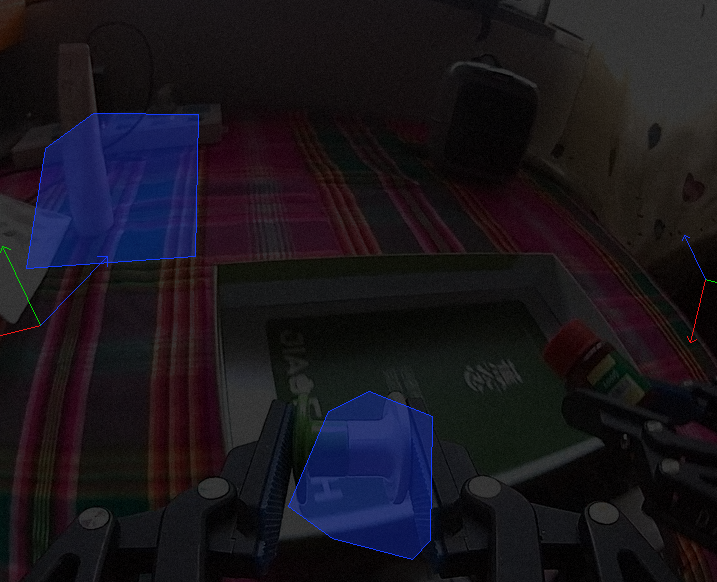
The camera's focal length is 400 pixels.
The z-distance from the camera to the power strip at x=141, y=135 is 36.4 cm.
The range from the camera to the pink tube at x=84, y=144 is 21.2 cm.
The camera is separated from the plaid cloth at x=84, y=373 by 17.9 cm.
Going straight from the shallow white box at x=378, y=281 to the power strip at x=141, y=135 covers 31.4 cm.
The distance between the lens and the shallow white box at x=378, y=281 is 24.9 cm.
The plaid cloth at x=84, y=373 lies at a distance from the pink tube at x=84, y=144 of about 15.2 cm.
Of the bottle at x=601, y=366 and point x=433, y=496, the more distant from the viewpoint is the bottle at x=601, y=366.
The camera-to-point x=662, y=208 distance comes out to 48.9 cm.
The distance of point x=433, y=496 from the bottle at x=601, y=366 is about 11.9 cm.
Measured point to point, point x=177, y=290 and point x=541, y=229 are 35.2 cm apart.
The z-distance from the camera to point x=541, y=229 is 39.4 cm.
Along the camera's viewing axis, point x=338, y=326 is 23.6 cm out.
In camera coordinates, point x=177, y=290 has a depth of 23.5 cm.
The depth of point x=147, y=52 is 43.8 cm.
